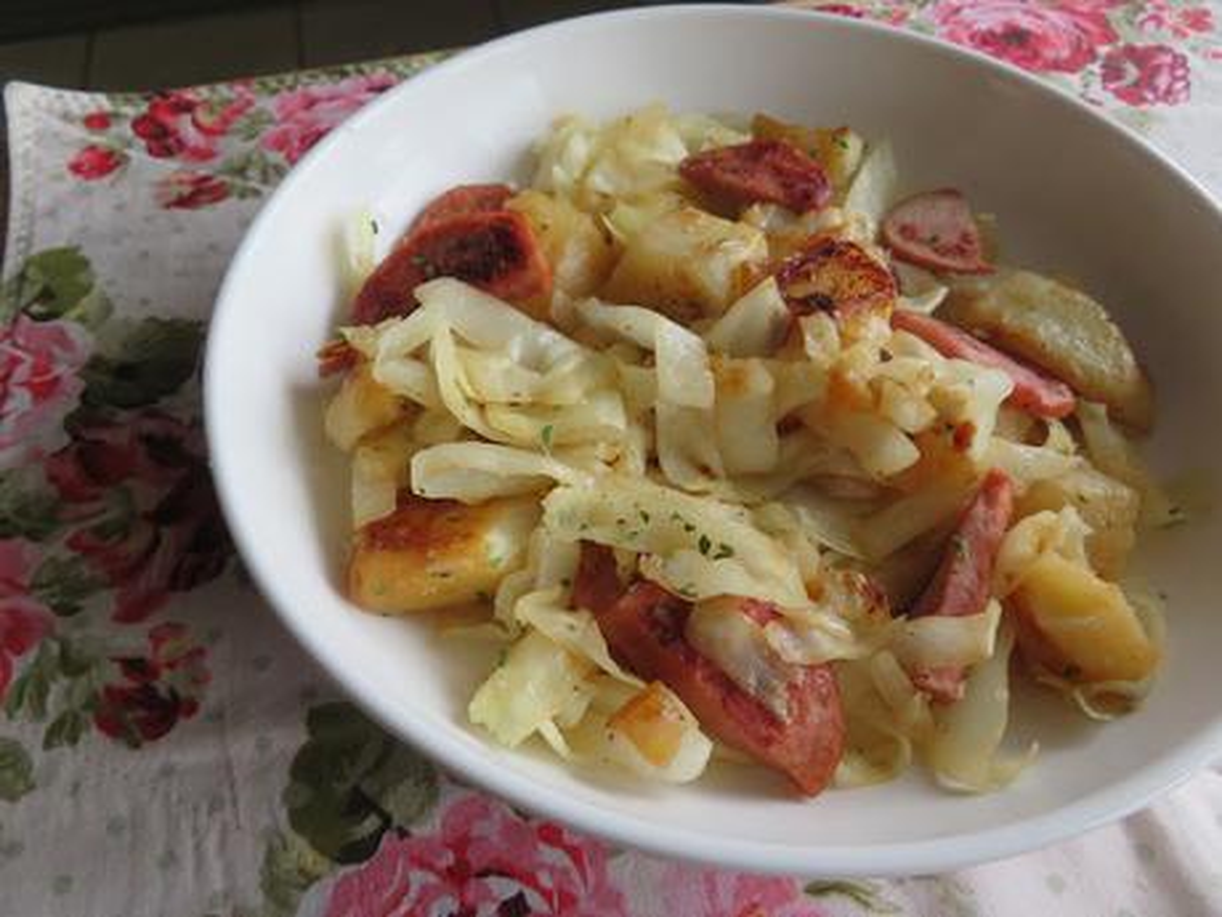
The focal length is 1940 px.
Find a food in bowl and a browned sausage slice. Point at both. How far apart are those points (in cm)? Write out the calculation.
Food in bowl: at (742, 458), depth ≈ 36.6 cm
Browned sausage slice: at (707, 684), depth ≈ 33.4 cm
Difference across the image ≈ 4.0 cm
Depth difference = 36.6 - 33.4 = 3.2 cm
Straight-line distance = √(difference across the image² + depth difference²) = √(4.0² + 3.2²) = 5.1 cm
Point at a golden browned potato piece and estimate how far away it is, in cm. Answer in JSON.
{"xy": [1058, 338], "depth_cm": 39.1}
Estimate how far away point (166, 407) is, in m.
0.42
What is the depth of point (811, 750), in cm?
33.0
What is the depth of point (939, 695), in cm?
33.9
